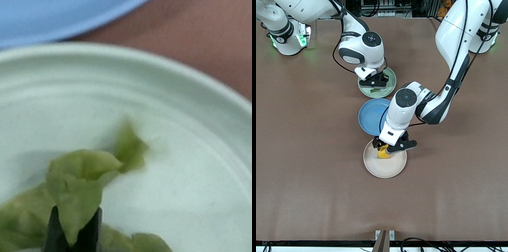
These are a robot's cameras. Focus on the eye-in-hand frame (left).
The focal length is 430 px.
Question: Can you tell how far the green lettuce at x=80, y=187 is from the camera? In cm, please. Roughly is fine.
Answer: About 15 cm from the camera.

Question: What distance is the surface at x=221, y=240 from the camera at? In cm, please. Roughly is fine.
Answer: I'd say 17 cm.

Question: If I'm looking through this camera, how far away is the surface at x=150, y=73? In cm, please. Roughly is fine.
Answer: 14 cm or so.

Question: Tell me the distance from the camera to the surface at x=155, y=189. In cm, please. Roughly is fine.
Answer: Maybe 16 cm.

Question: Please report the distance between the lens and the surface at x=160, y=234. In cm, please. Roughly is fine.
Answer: I'd estimate 17 cm.

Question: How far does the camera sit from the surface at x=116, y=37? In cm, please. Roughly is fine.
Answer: That's 16 cm.

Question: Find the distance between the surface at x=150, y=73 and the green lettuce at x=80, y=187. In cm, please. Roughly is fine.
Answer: I'd say 5 cm.

